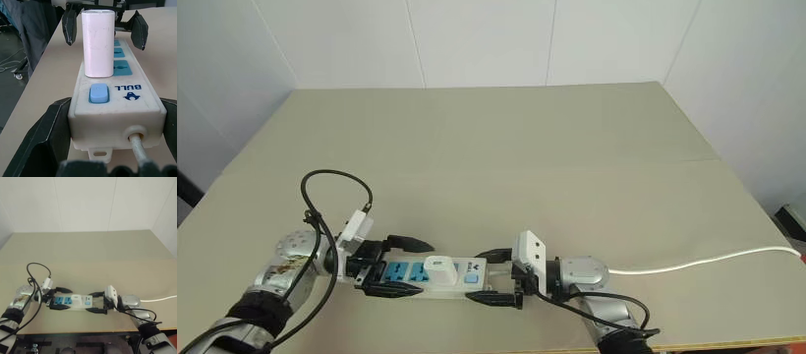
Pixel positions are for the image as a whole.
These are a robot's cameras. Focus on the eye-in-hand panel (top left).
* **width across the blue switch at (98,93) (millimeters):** 12
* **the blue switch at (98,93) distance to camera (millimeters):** 89
